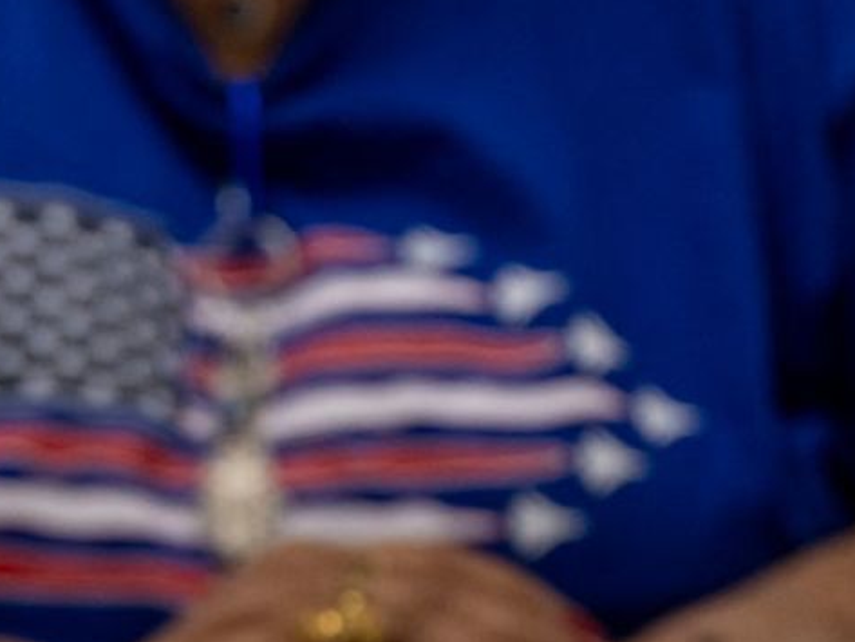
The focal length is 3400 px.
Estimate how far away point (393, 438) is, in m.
1.110
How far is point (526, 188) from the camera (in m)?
1.135
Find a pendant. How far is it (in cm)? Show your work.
Pixel: (241, 496)
Edges: (239, 563), (243, 427)
Apparent size = √((243 - 239)² + (563 - 427)²) = 136 px
Physical size ≈ 4.5 cm
Depth = focal length × physical size / apparent size = 3400 × 4.5 / 136 = 112.5 cm
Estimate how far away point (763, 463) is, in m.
1.130
